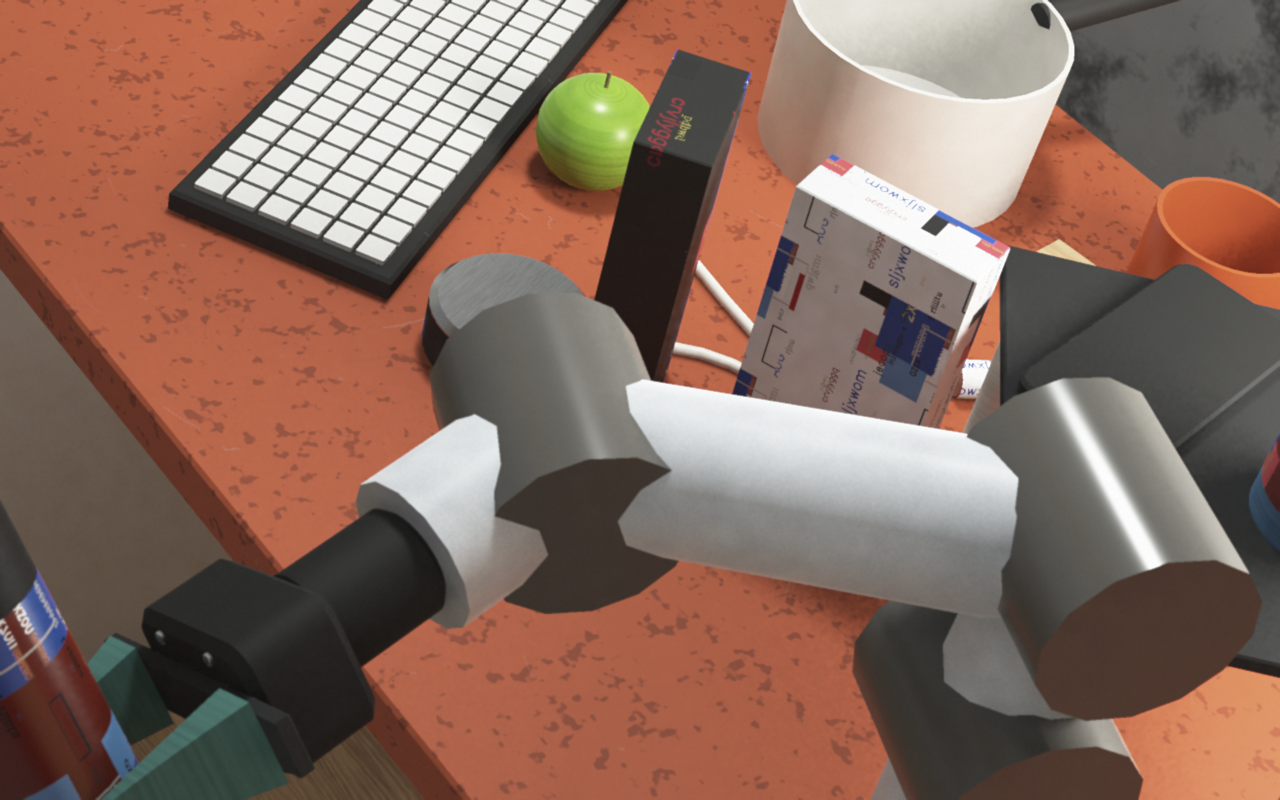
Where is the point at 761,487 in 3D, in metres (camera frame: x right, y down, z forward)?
(0.041, 0.030, 0.806)

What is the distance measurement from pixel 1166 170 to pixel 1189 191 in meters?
0.514

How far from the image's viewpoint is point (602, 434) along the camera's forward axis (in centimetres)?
81.0

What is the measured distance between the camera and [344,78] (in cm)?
135.1

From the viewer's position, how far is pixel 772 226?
135.9 cm

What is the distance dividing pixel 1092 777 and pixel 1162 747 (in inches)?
12.15

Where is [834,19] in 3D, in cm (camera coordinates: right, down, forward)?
(12.0, -23.4, 146.4)

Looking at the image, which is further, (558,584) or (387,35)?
(387,35)

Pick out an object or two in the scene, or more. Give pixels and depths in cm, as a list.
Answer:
- box [868,302]: 108.4 cm

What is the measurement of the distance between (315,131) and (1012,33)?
43.5 cm

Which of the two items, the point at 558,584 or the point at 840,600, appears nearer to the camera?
the point at 558,584

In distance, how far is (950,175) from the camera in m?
1.357

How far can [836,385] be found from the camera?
1.119 meters

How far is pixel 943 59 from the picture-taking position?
1487 millimetres

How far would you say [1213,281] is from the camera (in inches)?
43.63

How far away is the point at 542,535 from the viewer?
0.820 metres

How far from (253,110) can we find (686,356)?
0.926ft
